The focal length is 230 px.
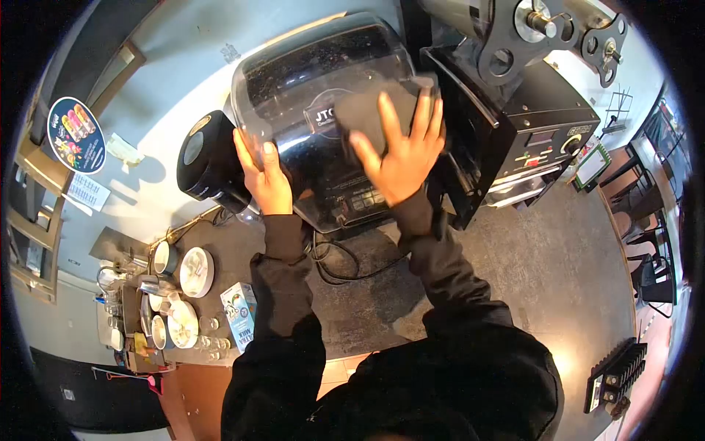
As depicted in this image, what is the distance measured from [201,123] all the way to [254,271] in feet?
0.95

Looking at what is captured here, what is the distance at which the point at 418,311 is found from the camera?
1.660 ft

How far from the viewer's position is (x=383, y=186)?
298mm

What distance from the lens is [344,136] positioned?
0.27 meters

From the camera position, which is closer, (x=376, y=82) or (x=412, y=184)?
(x=376, y=82)

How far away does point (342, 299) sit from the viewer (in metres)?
0.55

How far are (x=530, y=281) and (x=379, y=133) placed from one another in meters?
0.53

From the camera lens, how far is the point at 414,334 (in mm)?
497

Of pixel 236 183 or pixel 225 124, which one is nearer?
pixel 225 124

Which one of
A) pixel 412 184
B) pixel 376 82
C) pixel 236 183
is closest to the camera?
pixel 376 82

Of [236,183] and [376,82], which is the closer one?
[376,82]

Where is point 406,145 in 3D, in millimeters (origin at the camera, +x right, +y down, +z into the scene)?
(68, -106, 264)

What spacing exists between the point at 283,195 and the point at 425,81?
9.40 inches

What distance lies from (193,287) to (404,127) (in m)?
0.82

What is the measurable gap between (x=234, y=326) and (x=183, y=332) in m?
0.29

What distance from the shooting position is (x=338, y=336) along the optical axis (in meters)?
0.52

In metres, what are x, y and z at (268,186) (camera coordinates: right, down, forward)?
(-0.114, -0.058, 0.288)

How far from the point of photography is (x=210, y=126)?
0.31 metres

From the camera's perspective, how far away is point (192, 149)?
0.961 feet

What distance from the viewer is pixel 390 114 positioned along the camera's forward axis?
240mm

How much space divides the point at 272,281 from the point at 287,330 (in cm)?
7.8

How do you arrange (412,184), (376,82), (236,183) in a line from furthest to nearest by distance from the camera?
1. (236,183)
2. (412,184)
3. (376,82)

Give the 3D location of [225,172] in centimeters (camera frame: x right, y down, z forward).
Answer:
(-21.2, -9.5, 32.8)
